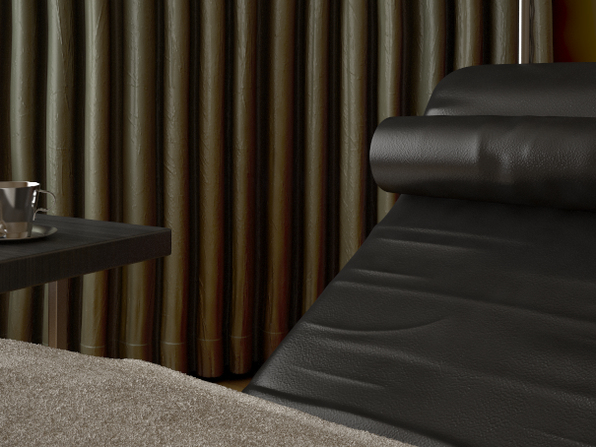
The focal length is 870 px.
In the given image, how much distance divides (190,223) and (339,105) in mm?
506

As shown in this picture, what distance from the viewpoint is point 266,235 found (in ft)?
7.69

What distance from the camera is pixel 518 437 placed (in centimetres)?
104

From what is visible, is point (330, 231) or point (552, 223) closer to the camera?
point (552, 223)

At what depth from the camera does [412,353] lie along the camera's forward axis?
47.3 inches

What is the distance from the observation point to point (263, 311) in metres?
2.38

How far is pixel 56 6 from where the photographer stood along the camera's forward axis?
2098 millimetres

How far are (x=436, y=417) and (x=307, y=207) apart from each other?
128 centimetres

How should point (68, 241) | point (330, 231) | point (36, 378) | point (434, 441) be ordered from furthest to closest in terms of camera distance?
1. point (330, 231)
2. point (68, 241)
3. point (434, 441)
4. point (36, 378)

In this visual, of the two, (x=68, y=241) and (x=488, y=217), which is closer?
(x=68, y=241)

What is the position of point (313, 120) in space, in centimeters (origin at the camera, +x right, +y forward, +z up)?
(4, 229, 27)

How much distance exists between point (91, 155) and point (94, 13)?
0.35 metres

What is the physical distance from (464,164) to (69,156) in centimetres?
117

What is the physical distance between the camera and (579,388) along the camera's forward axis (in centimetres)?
106

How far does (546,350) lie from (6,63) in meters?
1.61

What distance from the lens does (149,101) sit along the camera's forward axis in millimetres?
2154

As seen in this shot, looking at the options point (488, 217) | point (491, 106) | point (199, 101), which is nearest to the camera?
point (488, 217)

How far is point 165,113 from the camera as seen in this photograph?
2.18 metres

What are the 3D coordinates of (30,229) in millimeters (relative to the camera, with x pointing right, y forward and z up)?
(-403, 1303, -10)

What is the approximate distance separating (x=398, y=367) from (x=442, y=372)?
62 millimetres

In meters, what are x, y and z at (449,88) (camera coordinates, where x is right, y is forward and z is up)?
(0.27, 1.56, 0.24)

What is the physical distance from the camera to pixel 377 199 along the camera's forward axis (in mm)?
2336

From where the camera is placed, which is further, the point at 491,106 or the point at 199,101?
the point at 199,101
